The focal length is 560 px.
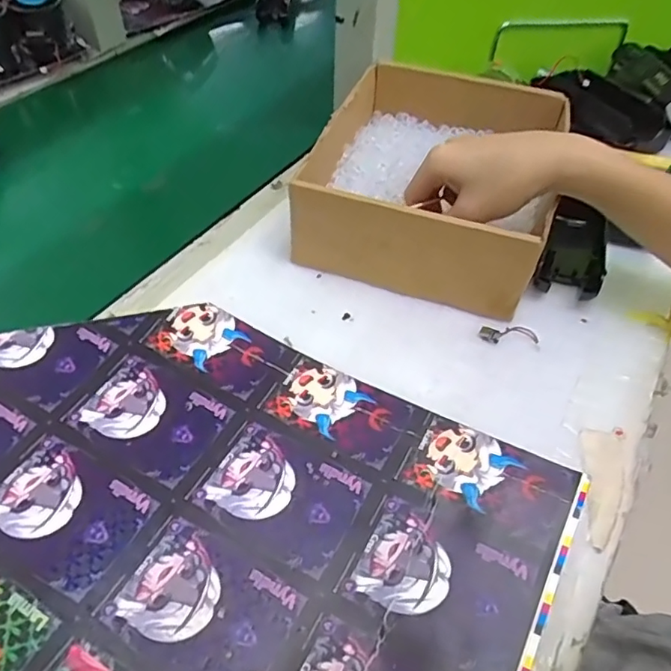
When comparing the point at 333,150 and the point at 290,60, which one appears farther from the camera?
the point at 290,60

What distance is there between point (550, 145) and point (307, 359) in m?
0.196

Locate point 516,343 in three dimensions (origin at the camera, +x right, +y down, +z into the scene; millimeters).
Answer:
(120, 5, 373)

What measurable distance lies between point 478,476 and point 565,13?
0.462 m

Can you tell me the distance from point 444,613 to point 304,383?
0.149 meters

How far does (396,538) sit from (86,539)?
15.7 cm

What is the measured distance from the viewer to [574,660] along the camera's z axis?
25.9cm

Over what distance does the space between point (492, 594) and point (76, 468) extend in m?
0.225

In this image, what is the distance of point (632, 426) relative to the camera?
0.340 meters

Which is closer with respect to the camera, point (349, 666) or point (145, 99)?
point (349, 666)

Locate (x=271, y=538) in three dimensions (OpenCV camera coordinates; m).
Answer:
(-0.033, 0.103, 0.287)

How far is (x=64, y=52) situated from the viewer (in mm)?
663

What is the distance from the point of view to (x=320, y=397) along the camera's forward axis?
340 millimetres

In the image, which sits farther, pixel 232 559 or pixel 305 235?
pixel 305 235

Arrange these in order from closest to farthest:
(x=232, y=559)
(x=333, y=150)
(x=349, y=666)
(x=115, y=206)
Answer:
(x=349, y=666) → (x=232, y=559) → (x=333, y=150) → (x=115, y=206)

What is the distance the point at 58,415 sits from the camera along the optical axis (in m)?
0.328

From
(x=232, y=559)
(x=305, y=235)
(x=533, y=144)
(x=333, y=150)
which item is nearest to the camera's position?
(x=232, y=559)

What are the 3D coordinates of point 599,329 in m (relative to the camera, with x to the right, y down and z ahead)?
(0.181, -0.004, 0.385)

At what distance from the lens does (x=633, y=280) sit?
16.36 inches

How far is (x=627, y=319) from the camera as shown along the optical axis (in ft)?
1.284

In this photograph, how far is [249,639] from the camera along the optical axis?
0.257 m

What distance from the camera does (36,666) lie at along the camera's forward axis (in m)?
0.246

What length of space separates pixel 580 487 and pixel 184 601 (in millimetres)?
205
